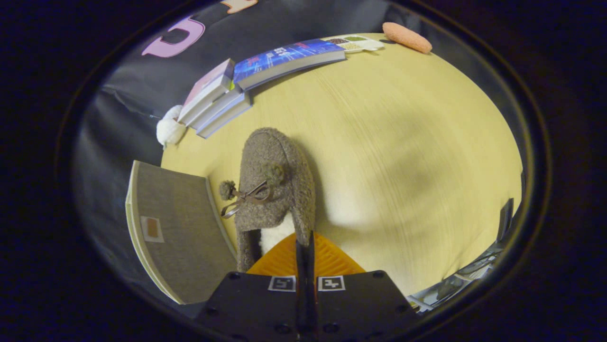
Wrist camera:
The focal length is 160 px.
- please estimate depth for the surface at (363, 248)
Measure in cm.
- Maybe 15.2 centimeters.
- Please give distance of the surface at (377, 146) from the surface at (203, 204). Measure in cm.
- About 30.4 centimeters apart.
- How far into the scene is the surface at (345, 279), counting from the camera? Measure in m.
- Looks like 0.062 meters.
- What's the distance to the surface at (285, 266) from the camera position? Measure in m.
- Estimated at 0.085 meters.
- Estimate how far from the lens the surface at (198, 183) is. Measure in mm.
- Estimated at 255 millimeters.
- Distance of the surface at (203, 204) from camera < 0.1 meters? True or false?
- false
